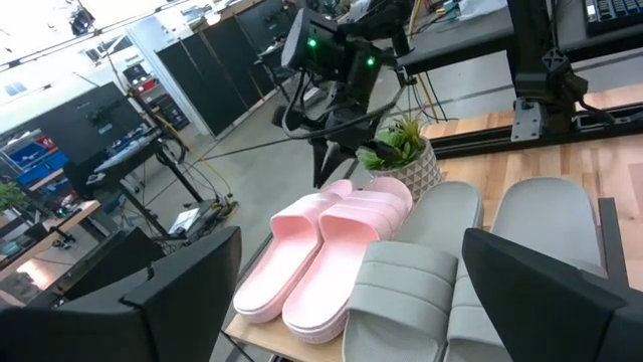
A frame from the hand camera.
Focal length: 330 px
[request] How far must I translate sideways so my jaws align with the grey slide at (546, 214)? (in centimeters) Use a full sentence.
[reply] The sideways correction needed to align the end effector with the grey slide at (546, 214) is 20.0 cm right.
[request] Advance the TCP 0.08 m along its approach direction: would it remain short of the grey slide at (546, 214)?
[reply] Yes
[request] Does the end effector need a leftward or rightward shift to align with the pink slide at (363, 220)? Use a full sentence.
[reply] To grasp the pink slide at (363, 220), the jaws have to slide right.
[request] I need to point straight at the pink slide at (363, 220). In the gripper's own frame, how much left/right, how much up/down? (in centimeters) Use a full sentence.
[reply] To center the pink slide at (363, 220) on the tool axis, the gripper moves 4.1 cm right and 14.3 cm down.
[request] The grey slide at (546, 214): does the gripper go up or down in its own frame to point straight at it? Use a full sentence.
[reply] To aim directly at the grey slide at (546, 214), the end effector must shift, in its own frame, down.
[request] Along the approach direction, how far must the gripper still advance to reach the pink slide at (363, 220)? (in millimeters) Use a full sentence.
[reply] The fingertips would draw even with the pink slide at (363, 220) after a forward move of 304 mm.
